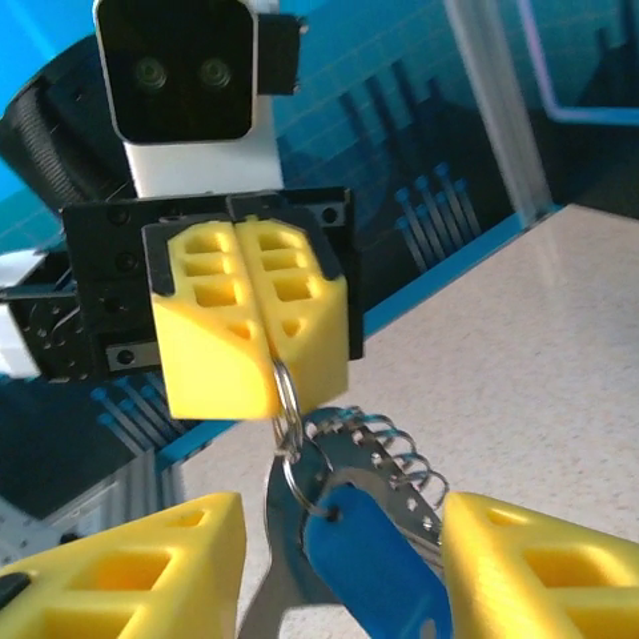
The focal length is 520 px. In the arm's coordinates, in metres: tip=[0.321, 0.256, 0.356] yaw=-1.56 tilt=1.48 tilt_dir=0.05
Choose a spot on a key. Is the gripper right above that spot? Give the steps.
Key: pixel (373, 566)
Going straight down, the gripper lands: below the image
Gap right in the image ~ -0.009 m
Gap up in the image ~ 0.014 m
Image right, in the arm's axes = (cos(yaw), sin(yaw)) = (cos(-1.56), sin(-1.56)) = (0.011, -1.000)
Image up, in the arm's axes = (-sin(yaw), cos(yaw)) = (1.000, 0.011)
Move = gap right * image right + gap up * image up = -0.009 * (0.011, -1.000) + 0.014 * (1.000, 0.011) = (0.014, 0.009) m
New position = tip + move = (0.321, 0.256) + (0.014, 0.009) = (0.335, 0.265) m
Length of the move = sqrt(0.014**2 + 0.009**2) = 0.017 m
Lined up (within 0.02 m)? 0.017 < 0.02, so yes
